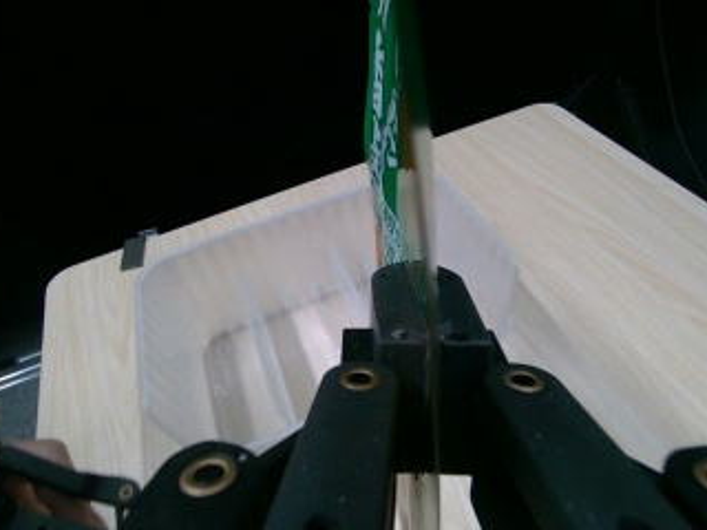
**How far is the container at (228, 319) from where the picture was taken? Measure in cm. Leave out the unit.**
40.3

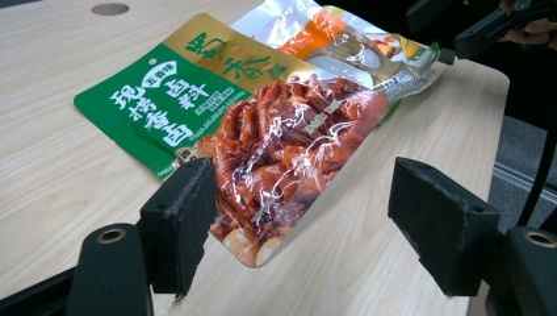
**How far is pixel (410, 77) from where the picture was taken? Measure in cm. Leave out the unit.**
26.0

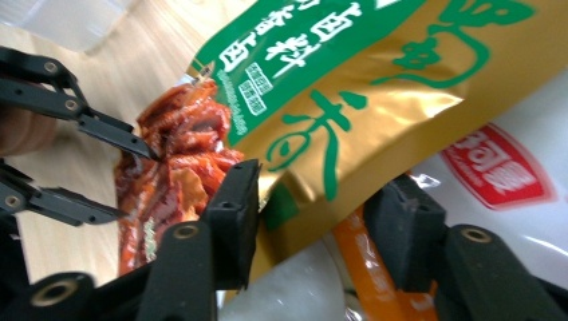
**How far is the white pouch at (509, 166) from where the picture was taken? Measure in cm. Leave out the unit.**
9.7

